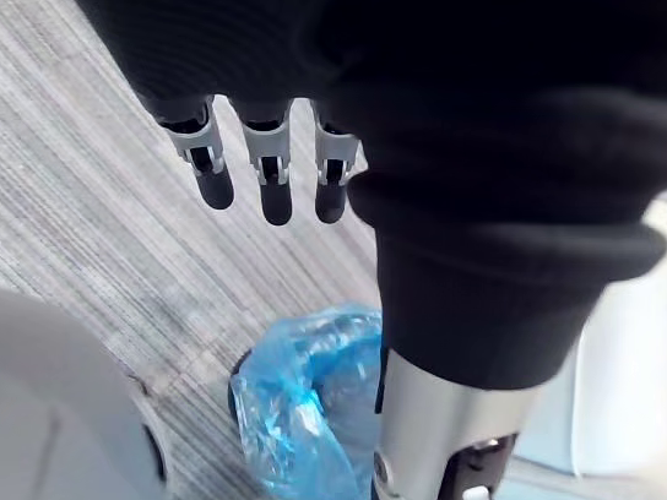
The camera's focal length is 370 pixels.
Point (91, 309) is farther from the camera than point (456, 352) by 0.414 meters.
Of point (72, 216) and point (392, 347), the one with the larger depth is point (72, 216).
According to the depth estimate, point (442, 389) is 0.072 meters from the camera.
